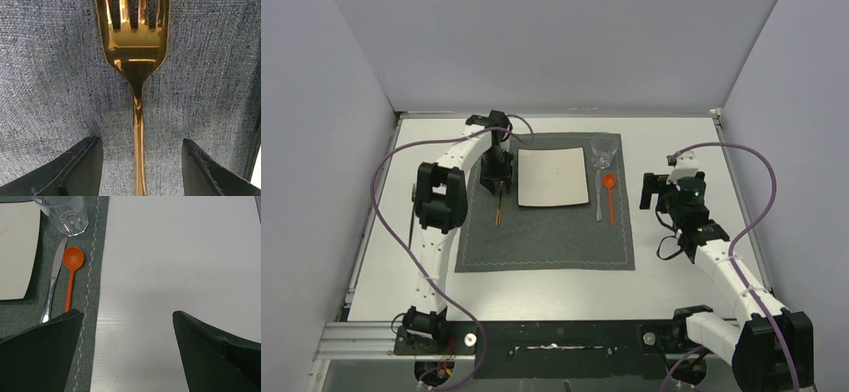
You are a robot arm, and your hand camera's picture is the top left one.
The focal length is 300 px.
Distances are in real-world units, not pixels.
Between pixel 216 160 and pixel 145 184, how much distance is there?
4.7 cm

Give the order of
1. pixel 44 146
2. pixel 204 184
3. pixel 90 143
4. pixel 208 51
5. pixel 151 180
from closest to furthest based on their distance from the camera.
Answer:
pixel 204 184, pixel 208 51, pixel 90 143, pixel 44 146, pixel 151 180

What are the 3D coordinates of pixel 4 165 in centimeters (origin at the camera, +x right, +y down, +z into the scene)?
(-6.9, 3.7, 16.5)

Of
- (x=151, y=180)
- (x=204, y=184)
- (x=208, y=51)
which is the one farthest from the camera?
(x=151, y=180)

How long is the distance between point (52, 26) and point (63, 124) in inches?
2.06

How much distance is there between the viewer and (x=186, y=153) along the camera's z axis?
0.13 m

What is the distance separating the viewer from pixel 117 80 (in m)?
0.12

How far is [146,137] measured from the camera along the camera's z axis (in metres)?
0.15

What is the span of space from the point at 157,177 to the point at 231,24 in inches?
4.19

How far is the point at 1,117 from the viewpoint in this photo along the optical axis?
137mm

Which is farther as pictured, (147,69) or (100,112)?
(100,112)

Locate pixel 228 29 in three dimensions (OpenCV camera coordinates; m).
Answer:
(0.035, -0.024, 0.104)

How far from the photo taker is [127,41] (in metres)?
0.11

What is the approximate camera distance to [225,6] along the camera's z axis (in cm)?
9.7

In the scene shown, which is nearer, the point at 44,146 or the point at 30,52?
the point at 30,52

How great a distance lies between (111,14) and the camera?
9.9 cm

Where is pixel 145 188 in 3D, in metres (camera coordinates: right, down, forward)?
(0.009, 0.057, 0.184)

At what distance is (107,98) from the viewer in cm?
12.9

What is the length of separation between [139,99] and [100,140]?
0.112ft

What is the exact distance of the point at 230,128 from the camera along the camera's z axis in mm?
144

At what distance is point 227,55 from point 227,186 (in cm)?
5.2

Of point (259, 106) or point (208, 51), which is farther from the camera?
point (259, 106)

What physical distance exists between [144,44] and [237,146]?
83 mm
